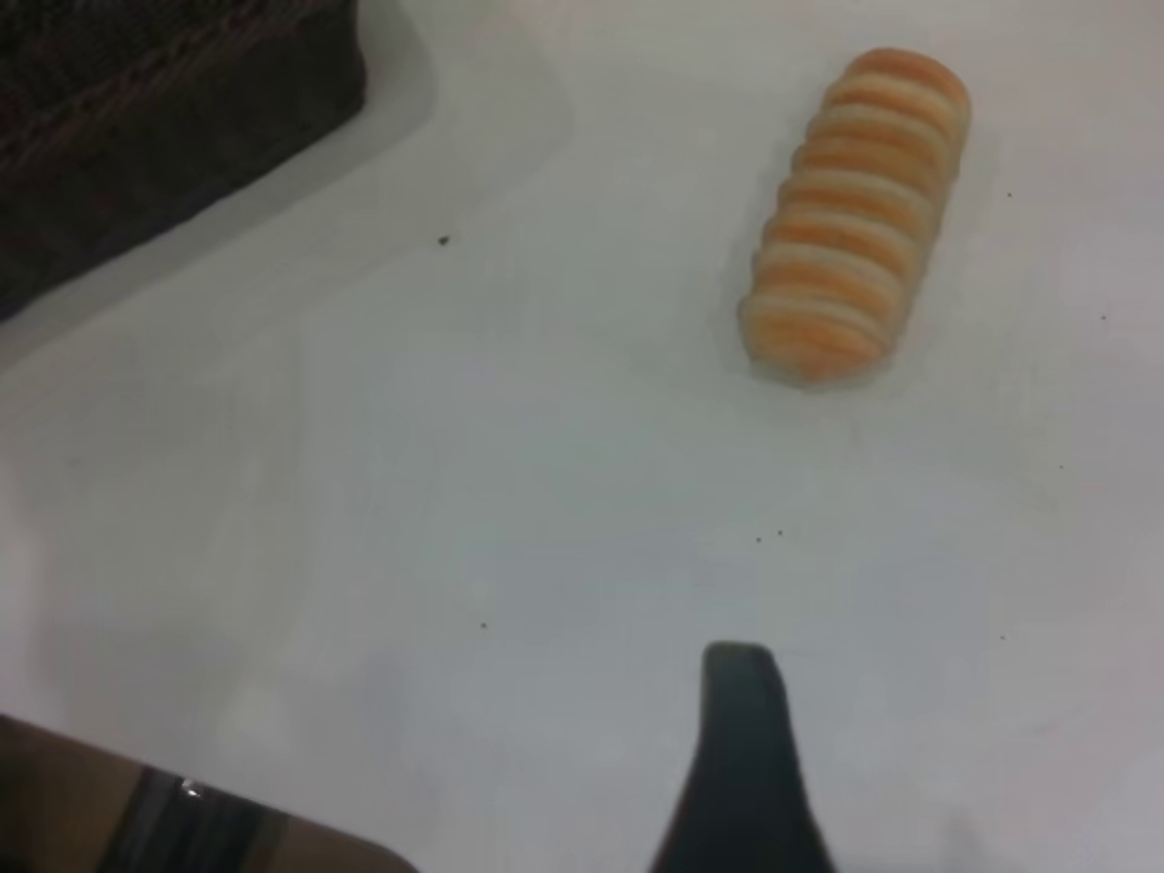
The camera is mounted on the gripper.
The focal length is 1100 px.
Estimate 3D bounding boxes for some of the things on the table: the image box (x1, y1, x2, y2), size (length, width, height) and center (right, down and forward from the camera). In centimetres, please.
1. golden brown bread roll: [740, 49, 971, 382], [14.0, 6.0, 4.1], [11.0, -8.5, 44.7] cm

